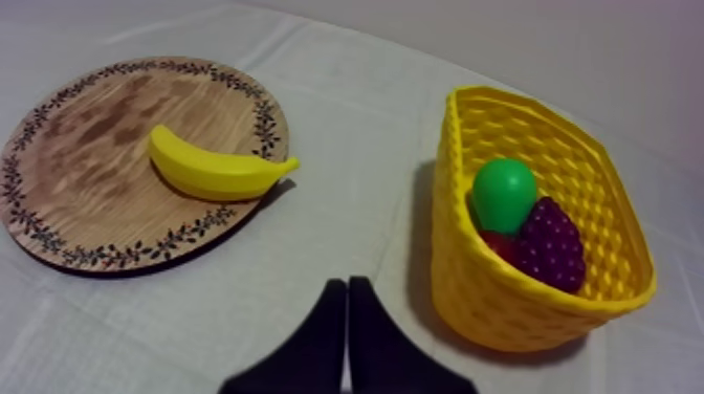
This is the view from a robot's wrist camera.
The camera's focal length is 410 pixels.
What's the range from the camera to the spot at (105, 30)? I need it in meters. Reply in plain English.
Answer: 0.476 m or so.
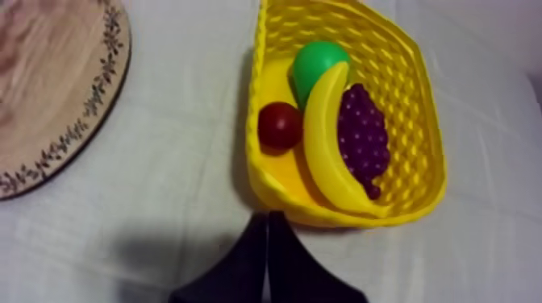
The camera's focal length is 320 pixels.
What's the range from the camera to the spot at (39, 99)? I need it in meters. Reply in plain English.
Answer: 0.253 m or so.
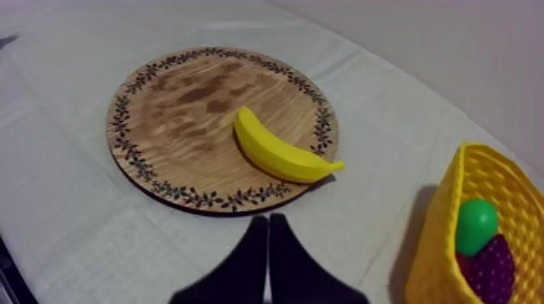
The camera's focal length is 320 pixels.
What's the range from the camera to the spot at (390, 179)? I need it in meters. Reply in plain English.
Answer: 0.394 m or so.
